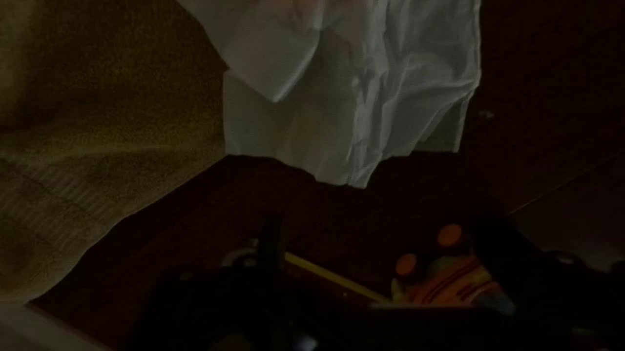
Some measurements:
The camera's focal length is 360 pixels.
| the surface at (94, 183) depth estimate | 25.9 centimeters |
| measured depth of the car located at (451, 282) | 27.5 centimeters |
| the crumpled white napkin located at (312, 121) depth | 20.8 centimeters |
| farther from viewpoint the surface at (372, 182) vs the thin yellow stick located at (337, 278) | the thin yellow stick located at (337, 278) |
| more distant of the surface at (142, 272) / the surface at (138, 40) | the surface at (142, 272) |
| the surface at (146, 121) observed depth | 23.1 centimeters |
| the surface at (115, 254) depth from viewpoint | 30.2 centimeters |
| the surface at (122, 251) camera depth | 30.0 centimeters |
